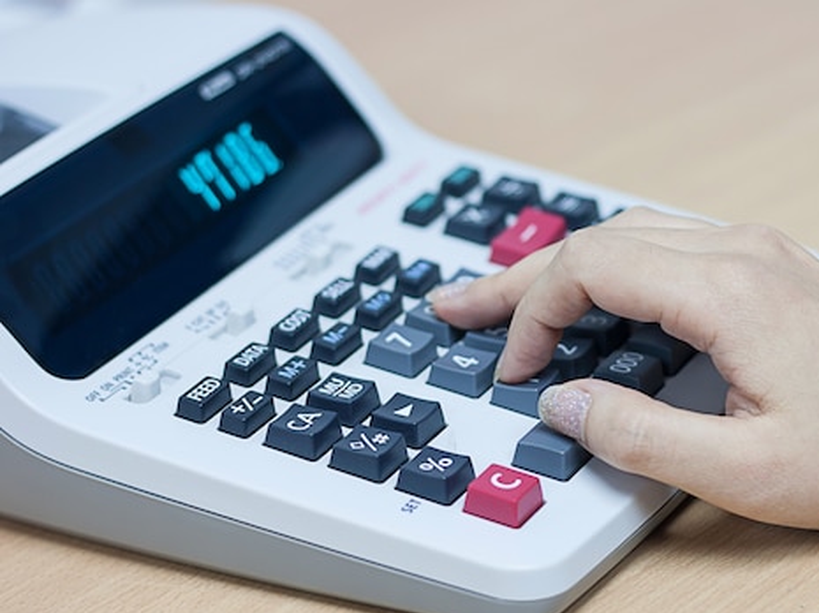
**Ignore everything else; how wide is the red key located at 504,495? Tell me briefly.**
The estimated width of the red key located at 504,495 is 1.8 cm.

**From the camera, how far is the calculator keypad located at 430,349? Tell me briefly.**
The depth of the calculator keypad located at 430,349 is 63.2 cm.

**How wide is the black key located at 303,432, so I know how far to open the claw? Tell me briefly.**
To fit around the black key located at 303,432, the fingers should spread 1.8 cm.

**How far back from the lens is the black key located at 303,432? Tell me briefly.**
The distance from the camera to the black key located at 303,432 is 58.8 cm.

